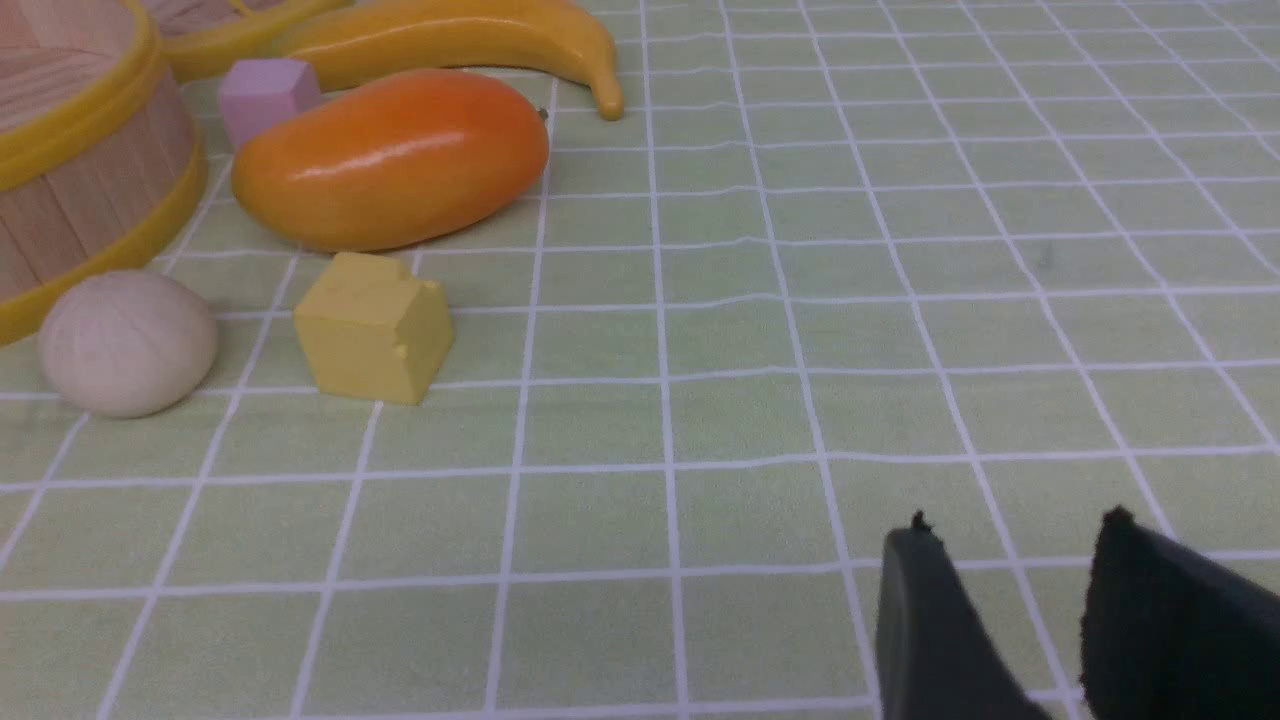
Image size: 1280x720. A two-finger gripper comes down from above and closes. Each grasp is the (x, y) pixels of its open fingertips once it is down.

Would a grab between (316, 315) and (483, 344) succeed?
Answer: Yes

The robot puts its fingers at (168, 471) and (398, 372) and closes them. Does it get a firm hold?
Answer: No

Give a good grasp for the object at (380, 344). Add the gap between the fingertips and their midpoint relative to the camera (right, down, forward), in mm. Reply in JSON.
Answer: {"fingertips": [[273, 389], [477, 308]], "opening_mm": 74, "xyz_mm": [-96, -10, 314]}

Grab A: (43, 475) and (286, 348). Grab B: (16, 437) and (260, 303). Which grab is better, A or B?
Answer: B

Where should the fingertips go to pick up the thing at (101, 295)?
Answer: [[18, 423], [254, 309]]

